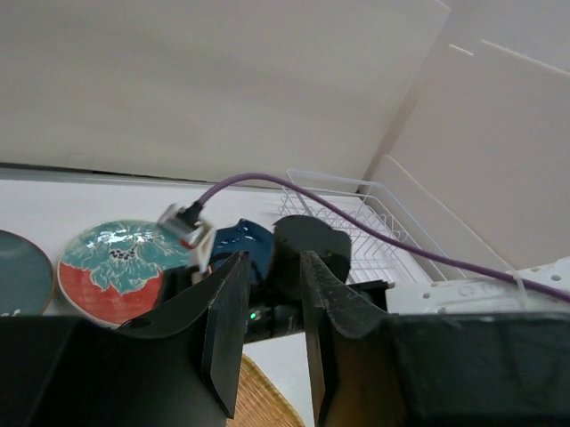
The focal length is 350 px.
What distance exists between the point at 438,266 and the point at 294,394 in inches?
22.99

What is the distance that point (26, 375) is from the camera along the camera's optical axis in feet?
0.101

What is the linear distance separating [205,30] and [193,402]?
26.45 inches

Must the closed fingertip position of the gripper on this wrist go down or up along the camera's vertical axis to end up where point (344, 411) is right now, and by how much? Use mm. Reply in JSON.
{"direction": "down", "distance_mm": 19}

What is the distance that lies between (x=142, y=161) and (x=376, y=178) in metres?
0.688

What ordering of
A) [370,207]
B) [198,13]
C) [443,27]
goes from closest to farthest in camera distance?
1. [198,13]
2. [443,27]
3. [370,207]

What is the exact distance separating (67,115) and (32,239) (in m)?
0.231

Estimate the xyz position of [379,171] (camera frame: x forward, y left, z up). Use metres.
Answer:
(1.078, -0.286, 0.147)

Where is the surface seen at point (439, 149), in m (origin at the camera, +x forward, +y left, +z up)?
(0.913, -0.400, 0.183)

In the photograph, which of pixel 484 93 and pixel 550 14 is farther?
pixel 484 93

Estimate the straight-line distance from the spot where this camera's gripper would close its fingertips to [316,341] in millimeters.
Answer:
69

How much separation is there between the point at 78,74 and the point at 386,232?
0.796 meters

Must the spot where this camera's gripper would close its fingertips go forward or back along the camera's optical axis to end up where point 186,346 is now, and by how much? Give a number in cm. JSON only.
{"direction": "back", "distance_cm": 8.7}

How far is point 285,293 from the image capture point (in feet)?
0.976

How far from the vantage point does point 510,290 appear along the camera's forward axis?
0.288 meters

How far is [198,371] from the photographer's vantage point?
0.230ft

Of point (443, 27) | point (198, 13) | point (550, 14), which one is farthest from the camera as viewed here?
point (443, 27)

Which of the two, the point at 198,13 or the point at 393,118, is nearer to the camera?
the point at 198,13

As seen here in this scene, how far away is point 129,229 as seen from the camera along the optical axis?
0.578 meters

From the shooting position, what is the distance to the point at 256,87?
0.735 m

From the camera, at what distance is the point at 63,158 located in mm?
648

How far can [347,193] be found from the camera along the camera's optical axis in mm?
1090

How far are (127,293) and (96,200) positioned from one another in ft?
0.732

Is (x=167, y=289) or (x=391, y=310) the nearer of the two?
(x=167, y=289)

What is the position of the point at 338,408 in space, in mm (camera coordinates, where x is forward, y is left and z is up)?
(67, -10, -37)

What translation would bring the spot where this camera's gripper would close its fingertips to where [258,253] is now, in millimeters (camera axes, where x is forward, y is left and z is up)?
(515, 49, -51)

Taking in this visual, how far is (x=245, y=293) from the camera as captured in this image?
139 millimetres
